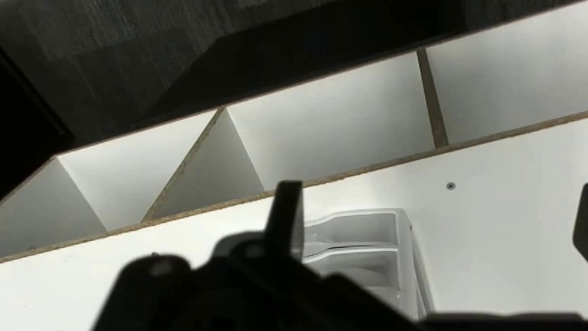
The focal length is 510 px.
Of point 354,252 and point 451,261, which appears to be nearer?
point 354,252

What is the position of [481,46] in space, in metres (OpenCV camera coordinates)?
(0.253, -0.161, 0.670)

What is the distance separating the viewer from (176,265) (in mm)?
112

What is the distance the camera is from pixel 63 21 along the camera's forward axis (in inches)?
51.33

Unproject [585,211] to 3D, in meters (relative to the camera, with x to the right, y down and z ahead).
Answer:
(0.089, 0.014, 0.148)

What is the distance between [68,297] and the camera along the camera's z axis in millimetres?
582

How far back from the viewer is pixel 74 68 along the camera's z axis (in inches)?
53.56

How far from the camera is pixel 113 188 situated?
0.88 meters

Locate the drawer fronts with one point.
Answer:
(355, 267)

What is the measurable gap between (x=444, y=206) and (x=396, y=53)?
1.023ft

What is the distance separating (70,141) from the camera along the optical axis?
1.46 metres

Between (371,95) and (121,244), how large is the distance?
1.260 ft

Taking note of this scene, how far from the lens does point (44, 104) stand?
142.3 cm

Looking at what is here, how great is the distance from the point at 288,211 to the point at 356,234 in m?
0.31

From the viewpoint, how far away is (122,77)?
53.14 inches

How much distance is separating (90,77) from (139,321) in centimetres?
138.3

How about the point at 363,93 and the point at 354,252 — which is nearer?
the point at 354,252

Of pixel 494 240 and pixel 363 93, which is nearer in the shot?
pixel 494 240
